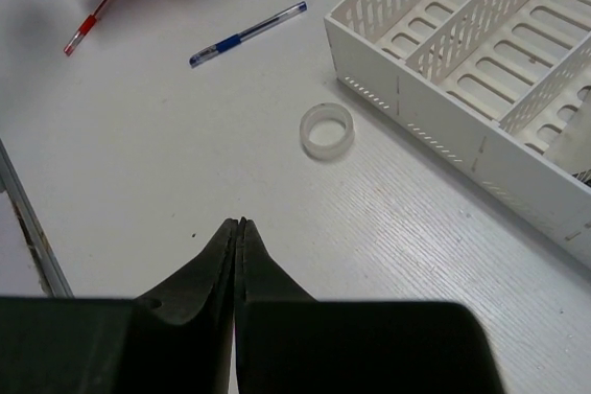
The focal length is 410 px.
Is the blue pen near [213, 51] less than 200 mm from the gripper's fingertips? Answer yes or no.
No
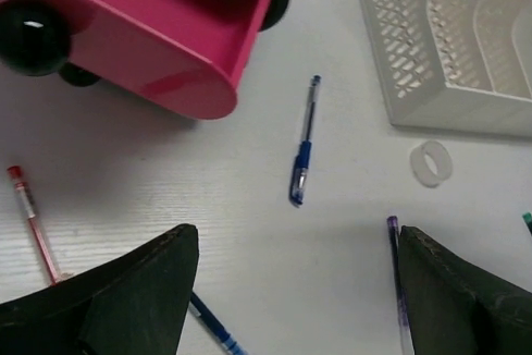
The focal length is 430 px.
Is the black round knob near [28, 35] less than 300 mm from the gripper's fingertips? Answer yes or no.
Yes
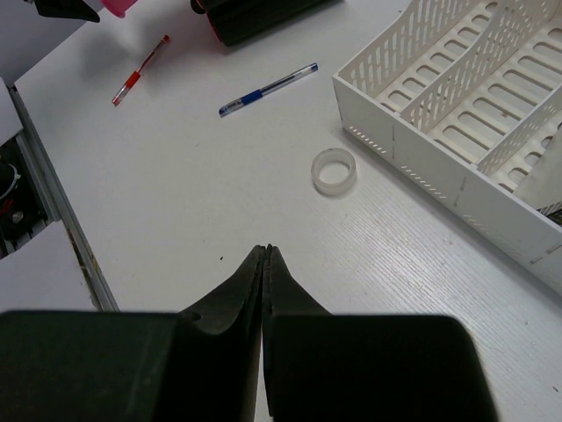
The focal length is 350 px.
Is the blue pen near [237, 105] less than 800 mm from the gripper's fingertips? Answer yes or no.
Yes
